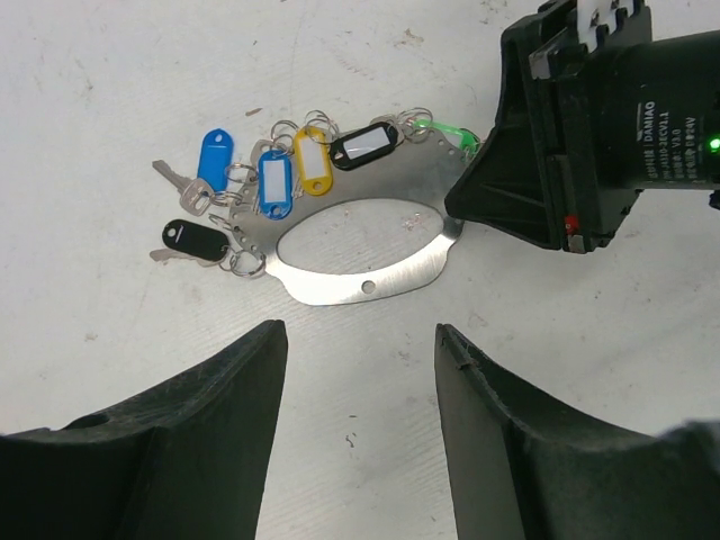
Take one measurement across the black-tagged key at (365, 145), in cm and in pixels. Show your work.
Real span ≈ 5.0 cm
Opposite edges: (331, 159), (398, 132)
Apparent span = √((398 - 331)² + (159 - 132)²) = 72 px
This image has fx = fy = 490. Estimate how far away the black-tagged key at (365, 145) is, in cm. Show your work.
Distance from the camera = focal length · real span / apparent span = 490 · 5.0 / 72 = 34.0 cm
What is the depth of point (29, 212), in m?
0.346
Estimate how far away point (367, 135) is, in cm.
33.8
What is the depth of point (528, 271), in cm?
32.8
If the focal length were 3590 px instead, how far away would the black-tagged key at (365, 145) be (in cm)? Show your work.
Distance from the camera = focal length · real span / apparent span = 3590 · 5.0 / 72 = 249.3 cm
